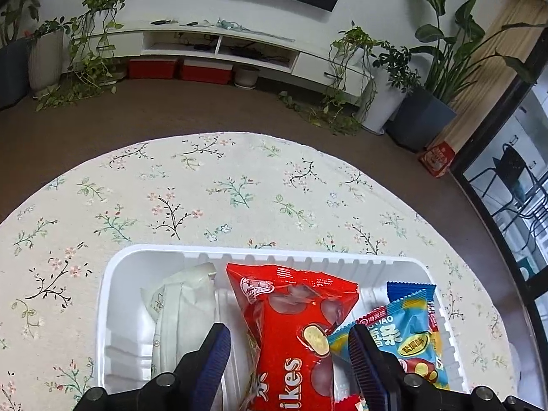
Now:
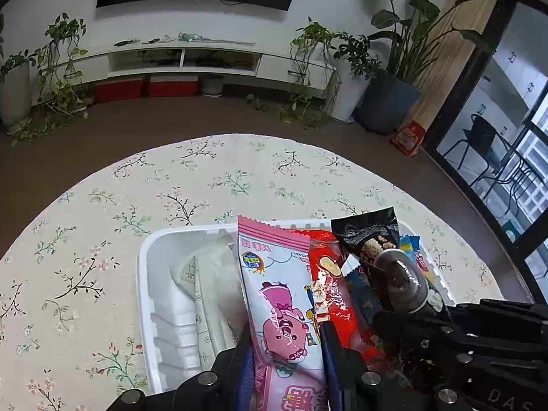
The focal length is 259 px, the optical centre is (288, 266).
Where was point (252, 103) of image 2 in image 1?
[284, 100]
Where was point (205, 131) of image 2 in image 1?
[230, 123]
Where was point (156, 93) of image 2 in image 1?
[188, 77]
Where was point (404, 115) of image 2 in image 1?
[436, 134]
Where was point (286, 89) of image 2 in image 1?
[321, 91]
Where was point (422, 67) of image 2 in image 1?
[461, 88]
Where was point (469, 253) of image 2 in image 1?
[485, 300]
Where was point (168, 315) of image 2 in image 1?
[129, 345]
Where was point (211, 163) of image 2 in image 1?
[215, 164]
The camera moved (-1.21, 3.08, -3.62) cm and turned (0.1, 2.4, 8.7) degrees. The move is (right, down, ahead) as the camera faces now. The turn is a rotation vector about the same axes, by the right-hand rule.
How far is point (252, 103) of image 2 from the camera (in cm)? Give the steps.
In image 1: (284, 100)
Lens distortion: too large to triangulate
Estimated depth ≈ 157.6 cm
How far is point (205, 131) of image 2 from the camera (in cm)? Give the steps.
In image 1: (230, 123)
Lens distortion: too large to triangulate
Estimated depth ≈ 124.8 cm
